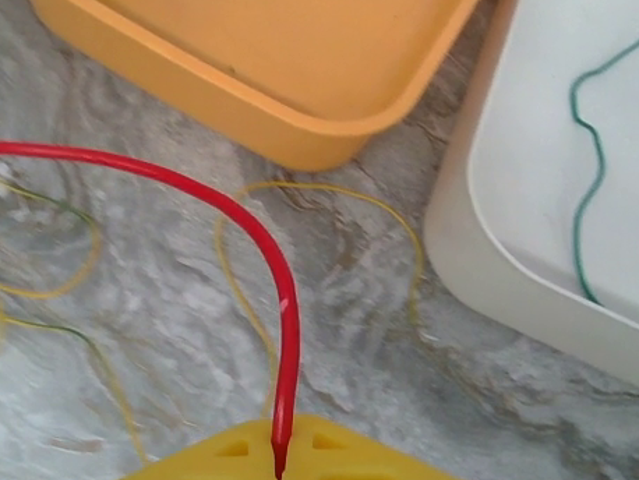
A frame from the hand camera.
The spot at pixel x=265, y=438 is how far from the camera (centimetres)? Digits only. 8.2
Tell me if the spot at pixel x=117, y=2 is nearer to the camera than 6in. Nope
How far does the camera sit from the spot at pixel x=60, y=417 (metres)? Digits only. 0.245
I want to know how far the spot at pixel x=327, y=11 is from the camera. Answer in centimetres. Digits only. 37.2
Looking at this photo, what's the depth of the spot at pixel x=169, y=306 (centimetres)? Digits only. 27.7
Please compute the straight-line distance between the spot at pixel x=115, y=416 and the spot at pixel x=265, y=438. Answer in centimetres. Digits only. 19.9
